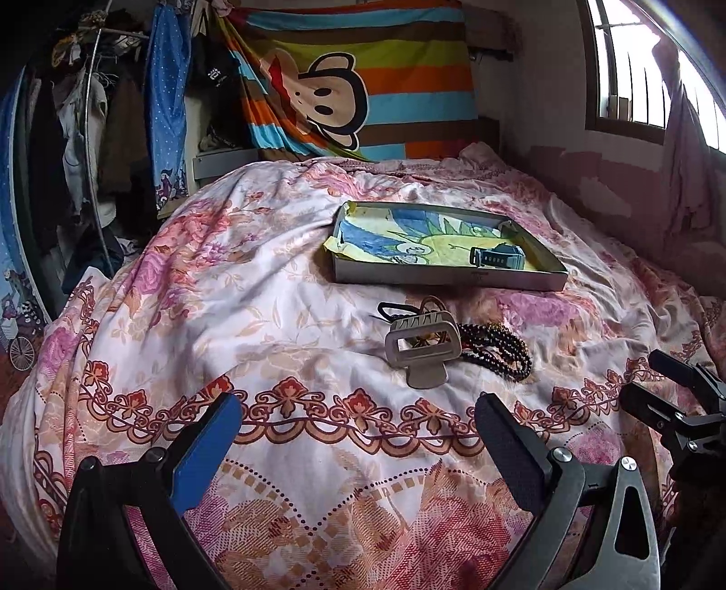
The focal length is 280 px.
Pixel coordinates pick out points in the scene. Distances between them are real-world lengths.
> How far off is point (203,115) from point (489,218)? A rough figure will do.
156 centimeters
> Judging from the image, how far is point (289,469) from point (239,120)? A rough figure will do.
161 centimeters
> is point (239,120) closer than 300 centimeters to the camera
yes
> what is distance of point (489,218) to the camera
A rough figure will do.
52 centimeters
